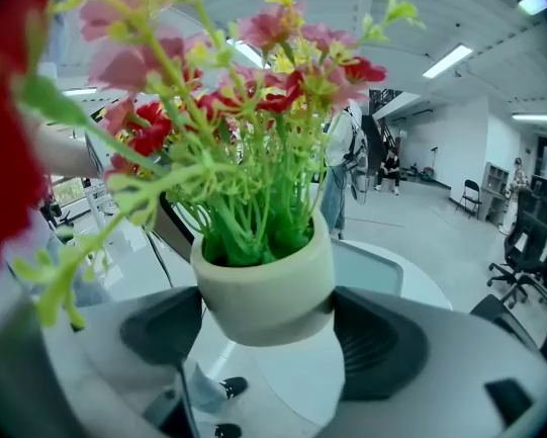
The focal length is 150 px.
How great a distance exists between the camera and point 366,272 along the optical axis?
381mm

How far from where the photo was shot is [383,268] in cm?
38.8

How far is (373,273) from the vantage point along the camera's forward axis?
0.375m

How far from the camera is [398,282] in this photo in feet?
1.063

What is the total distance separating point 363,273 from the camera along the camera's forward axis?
37.9 centimetres

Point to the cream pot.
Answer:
(264, 294)

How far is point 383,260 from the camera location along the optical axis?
16.12 inches

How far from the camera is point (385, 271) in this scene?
1.233ft

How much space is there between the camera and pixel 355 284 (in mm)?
345
